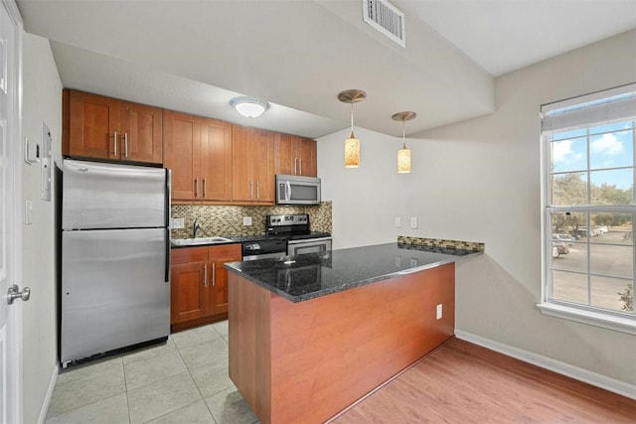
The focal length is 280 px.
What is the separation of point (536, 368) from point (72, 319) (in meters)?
3.62

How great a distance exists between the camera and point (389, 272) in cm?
164

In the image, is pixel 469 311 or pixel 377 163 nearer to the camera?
pixel 469 311

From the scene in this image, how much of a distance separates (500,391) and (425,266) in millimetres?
982

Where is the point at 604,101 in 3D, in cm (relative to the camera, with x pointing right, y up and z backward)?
(195, 75, -190)

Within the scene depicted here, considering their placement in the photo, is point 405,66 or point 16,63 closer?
point 16,63

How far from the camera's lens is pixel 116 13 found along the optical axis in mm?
1120

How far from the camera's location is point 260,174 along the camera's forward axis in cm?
369

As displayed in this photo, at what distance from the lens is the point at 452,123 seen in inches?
104

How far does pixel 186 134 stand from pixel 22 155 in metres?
1.98

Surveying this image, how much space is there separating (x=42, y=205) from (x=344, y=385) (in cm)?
213

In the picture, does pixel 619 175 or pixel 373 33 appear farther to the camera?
pixel 619 175

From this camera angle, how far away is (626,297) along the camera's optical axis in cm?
187

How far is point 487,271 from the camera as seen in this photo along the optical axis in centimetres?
246

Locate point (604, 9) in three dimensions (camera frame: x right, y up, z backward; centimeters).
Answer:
(164, 116, -160)

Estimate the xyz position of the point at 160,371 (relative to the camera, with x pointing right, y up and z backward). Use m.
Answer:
(-1.21, -1.23, -2.15)

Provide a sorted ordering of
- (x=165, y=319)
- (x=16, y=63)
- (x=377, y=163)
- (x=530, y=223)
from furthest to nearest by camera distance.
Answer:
(x=377, y=163)
(x=165, y=319)
(x=530, y=223)
(x=16, y=63)

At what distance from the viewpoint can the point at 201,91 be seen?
2.57 meters

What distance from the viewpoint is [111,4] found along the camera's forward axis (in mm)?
1075

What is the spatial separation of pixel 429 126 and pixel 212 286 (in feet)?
9.14

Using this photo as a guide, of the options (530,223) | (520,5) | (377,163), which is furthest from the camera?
(377,163)

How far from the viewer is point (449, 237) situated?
106 inches

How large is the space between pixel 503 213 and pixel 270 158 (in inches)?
107
